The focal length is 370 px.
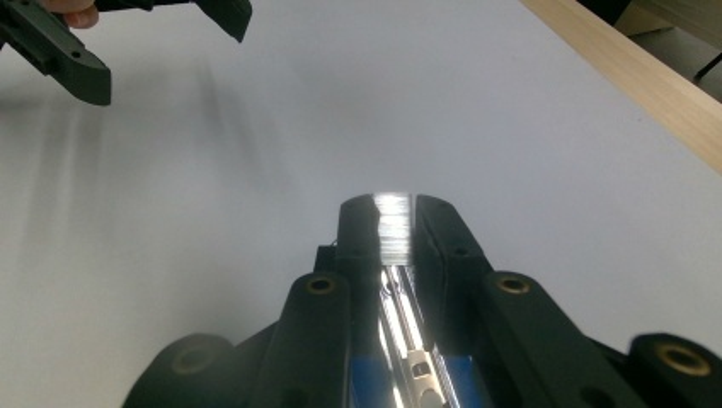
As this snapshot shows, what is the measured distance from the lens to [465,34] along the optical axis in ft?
1.147

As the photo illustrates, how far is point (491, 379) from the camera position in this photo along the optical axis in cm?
6.3

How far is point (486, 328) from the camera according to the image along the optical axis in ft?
0.213

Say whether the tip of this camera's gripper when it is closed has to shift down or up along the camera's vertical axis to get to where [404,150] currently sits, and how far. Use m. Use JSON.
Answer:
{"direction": "up", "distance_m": 0.043}

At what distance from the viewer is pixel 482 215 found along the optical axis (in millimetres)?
221

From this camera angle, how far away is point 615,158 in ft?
0.811

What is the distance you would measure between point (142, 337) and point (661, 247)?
0.915 feet

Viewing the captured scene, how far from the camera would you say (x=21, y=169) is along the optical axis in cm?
24.9

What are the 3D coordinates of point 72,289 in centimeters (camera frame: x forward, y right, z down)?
(19.4, -15.3, 4.6)

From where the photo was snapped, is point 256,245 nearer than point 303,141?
Yes

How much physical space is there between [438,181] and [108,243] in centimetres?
20.1

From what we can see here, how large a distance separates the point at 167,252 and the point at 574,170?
256mm

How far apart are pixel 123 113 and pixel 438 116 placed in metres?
0.242

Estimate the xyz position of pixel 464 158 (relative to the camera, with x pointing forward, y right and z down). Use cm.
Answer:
(24.9, 7.0, -3.0)

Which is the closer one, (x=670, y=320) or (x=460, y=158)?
(x=670, y=320)

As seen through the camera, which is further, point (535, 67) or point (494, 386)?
point (535, 67)

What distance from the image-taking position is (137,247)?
21.0 cm

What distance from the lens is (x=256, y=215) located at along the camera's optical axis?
22.3cm

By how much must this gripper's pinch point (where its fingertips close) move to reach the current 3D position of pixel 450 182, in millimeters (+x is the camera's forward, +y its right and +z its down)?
(125, 49, -20)

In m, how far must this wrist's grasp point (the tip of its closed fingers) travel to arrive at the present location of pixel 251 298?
0.110

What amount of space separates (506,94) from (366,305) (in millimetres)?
267

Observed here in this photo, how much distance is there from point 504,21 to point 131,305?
0.390 m

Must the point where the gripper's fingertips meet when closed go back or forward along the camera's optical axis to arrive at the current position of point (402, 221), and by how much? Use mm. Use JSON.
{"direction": "back", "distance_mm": 21}

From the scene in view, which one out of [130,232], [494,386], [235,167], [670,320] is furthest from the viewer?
[235,167]

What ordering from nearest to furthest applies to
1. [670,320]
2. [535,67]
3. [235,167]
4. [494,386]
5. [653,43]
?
1. [494,386]
2. [670,320]
3. [235,167]
4. [535,67]
5. [653,43]

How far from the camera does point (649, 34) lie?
1.774 metres

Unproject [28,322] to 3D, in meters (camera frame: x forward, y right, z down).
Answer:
(0.184, -0.166, 0.060)
